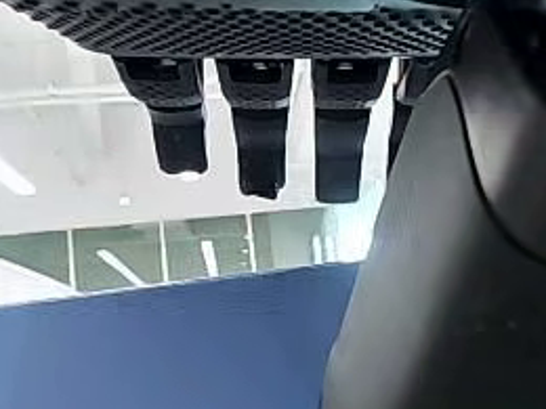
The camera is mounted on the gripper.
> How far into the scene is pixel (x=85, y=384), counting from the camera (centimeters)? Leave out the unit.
10.5
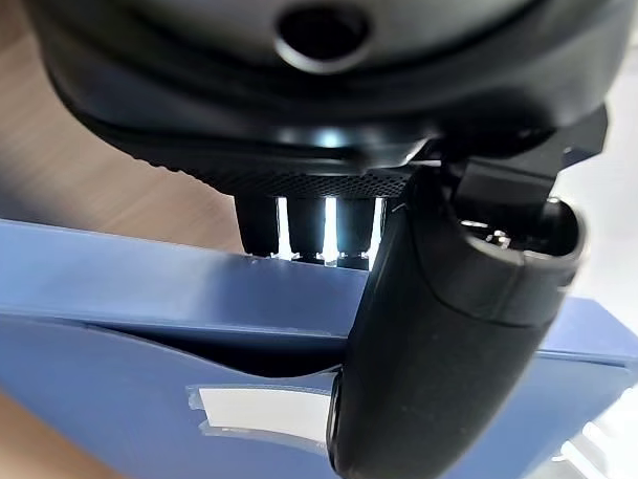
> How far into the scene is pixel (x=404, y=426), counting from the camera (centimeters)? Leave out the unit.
7.3
